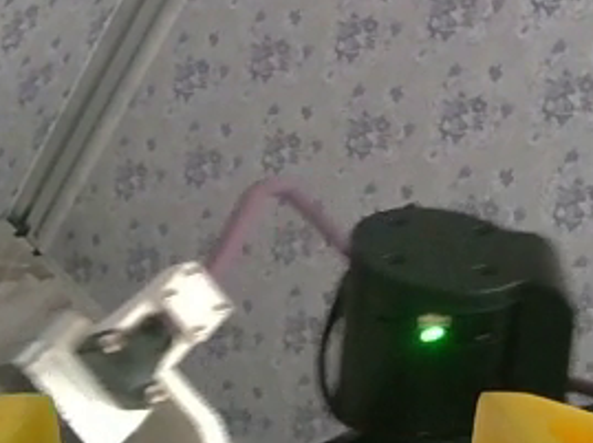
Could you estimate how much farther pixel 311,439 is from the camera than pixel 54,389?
24.6 in

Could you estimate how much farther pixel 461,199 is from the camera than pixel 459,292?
19.5 in

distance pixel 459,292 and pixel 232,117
23.3 in

